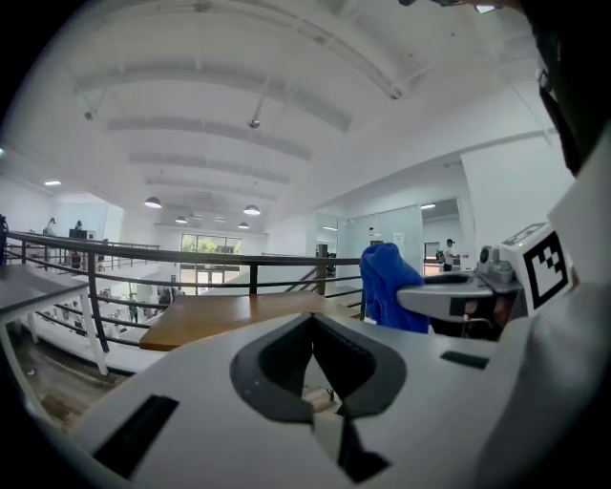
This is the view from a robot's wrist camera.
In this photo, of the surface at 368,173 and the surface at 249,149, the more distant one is the surface at 249,149.
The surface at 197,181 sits 3.9 metres from the camera.
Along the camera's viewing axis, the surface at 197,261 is 0.9 metres out.
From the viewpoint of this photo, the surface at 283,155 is 3.4 metres away.
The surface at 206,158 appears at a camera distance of 3.1 metres.
